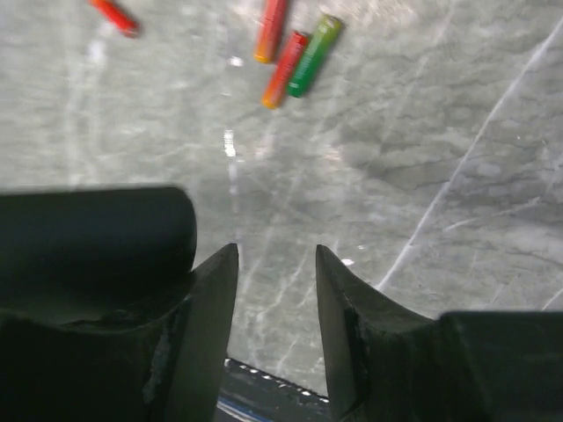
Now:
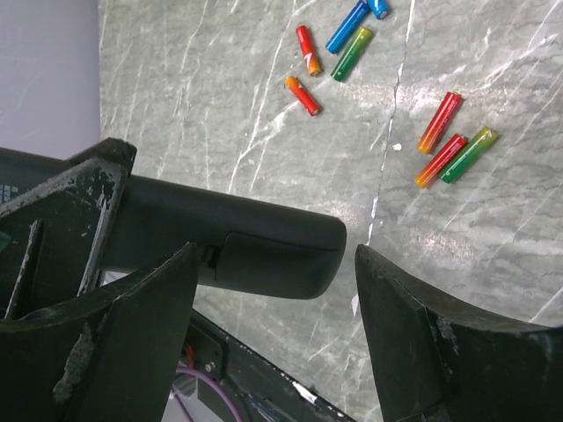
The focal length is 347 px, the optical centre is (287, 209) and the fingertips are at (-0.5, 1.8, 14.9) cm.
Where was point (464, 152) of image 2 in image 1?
[308, 54]
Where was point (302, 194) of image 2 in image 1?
[150, 144]
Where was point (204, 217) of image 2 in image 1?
out of view
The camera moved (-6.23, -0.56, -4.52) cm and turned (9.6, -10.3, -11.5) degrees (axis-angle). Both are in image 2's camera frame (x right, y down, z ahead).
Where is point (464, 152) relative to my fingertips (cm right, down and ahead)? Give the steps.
Same point in image 1: (308, 54)
Lens distortion: small
Without the rotation = (308, 54) rotated by (-9.6, 10.3, 11.5) degrees = (393, 128)
Parallax in x = 393 - 464 = -71 px
Pixels from centre = 393 - 287 = 106 px
Depth = (focal length · move right - pixels from centre · move ahead) / parallax = (347 · (-6.23) - 106 · (-4.52)) / (-71) = (-2161.81 - (-479.12)) / (-71) = -1682.69 / (-71) = 23.7 cm
Right of the camera = (x - centre x) · depth / focal length = (464 - 287) · 23.7 / 347 = 12.1 cm
Down from the camera = (y - centre y) · depth / focal length = (152 - 209) · 23.7 / 347 = -3.9 cm
From the fingertips = (right, down, depth) - fingertips = (12.1, -3.9, 23.7) - (-0.5, 1.8, 14.9) = (12.6, -5.7, 8.8) cm
Would the fingertips close on that exact spot? no
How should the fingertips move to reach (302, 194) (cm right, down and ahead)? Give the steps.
Same point in image 1: (150, 144)
Lens distortion: small
Without the rotation = (150, 144) rotated by (-9.6, 10.3, 11.5) degrees = (229, 186)
Parallax in x = 229 - 302 = -73 px
Pixels from centre = 229 - 287 = -58 px
Depth = (focal length · move right - pixels from centre · move ahead) / parallax = (347 · (-6.23) - (-58) · (-4.52)) / (-73) = (-2161.81 - 262.16) / (-73) = -2423.97 / (-73) = 33.2 cm
Right of the camera = (x - centre x) · depth / focal length = (302 - 287) · 33.2 / 347 = 1.4 cm
Down from the camera = (y - centre y) · depth / focal length = (194 - 209) · 33.2 / 347 = -1.4 cm
From the fingertips = (right, down, depth) - fingertips = (1.4, -1.4, 33.2) - (-0.5, 1.8, 14.9) = (1.9, -3.2, 18.3) cm
Would the fingertips close on that exact spot? no
